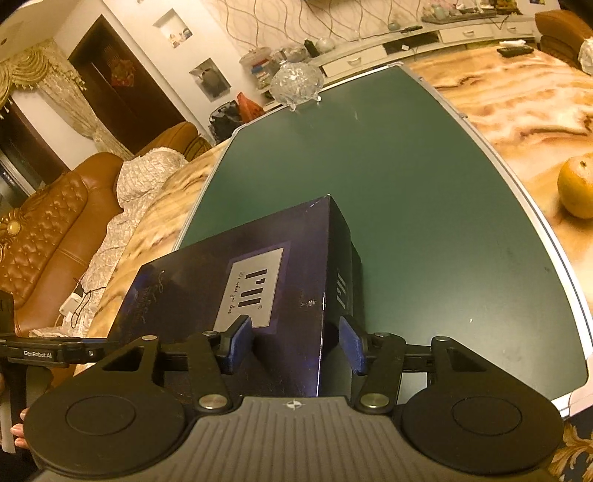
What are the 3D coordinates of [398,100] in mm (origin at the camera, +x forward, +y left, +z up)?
(470, -211, 313)

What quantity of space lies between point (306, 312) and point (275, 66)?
2.12 m

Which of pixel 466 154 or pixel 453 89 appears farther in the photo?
pixel 453 89

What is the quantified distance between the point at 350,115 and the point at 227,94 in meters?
1.97

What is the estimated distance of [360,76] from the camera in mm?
664

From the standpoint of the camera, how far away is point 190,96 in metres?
2.05

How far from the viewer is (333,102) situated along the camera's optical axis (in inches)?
23.95

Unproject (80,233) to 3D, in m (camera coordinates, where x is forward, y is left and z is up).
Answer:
(1.333, 1.317, 0.137)

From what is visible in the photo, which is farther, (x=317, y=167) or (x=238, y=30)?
(x=238, y=30)

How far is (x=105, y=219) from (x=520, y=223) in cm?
189.7

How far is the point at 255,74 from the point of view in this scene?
175.2 centimetres

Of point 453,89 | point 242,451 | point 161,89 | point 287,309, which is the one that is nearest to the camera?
point 242,451

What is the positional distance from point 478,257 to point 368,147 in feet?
0.88

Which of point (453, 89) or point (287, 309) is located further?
point (453, 89)

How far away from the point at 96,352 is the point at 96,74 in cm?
341.2

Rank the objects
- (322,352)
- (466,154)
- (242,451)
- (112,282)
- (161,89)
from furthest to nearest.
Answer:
(161,89), (112,282), (466,154), (322,352), (242,451)

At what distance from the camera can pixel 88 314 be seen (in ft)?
2.75

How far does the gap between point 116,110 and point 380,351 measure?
3297 mm

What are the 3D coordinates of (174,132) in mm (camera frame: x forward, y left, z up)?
(1505, 753, 771)

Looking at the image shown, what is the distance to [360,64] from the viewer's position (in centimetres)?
155.4

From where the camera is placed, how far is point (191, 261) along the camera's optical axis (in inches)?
9.30

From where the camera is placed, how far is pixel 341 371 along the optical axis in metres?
0.13

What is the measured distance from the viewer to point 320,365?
0.12m
